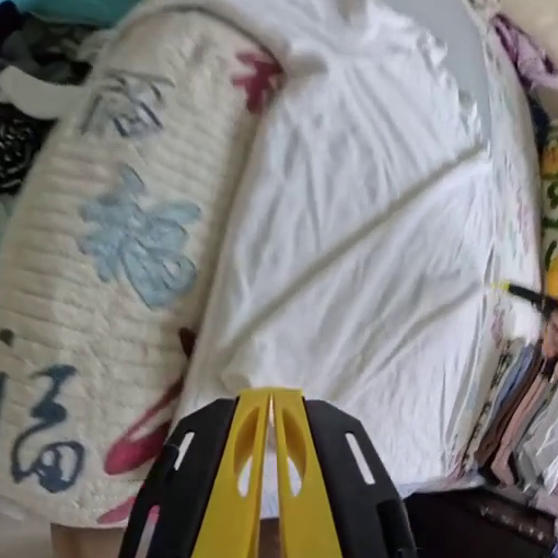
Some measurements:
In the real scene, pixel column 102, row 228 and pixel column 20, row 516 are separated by 209 millimeters, point to point.
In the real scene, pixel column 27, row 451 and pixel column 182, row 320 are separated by 136 millimeters, point to point.
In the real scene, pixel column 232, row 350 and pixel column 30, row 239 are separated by 156 millimeters, point to point.
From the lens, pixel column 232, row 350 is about 206 millimeters away.
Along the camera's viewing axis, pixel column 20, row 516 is 120 millimeters out.
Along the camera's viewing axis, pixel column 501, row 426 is 583 millimeters out.
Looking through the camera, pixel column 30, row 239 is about 160 millimeters away.
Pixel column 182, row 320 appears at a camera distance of 206 millimeters.
